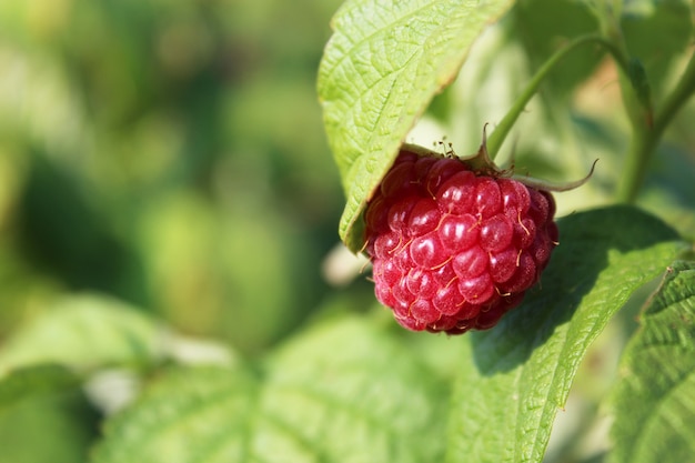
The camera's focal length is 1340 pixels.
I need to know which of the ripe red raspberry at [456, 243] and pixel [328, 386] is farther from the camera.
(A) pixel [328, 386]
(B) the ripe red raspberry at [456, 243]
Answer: (A) pixel [328, 386]
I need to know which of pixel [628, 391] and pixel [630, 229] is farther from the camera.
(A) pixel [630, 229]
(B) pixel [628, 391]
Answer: (A) pixel [630, 229]
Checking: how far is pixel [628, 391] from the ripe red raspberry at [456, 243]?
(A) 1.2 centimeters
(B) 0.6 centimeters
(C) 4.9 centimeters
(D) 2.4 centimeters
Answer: (D) 2.4 centimeters
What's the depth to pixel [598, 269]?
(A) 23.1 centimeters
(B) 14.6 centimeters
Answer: (B) 14.6 centimeters
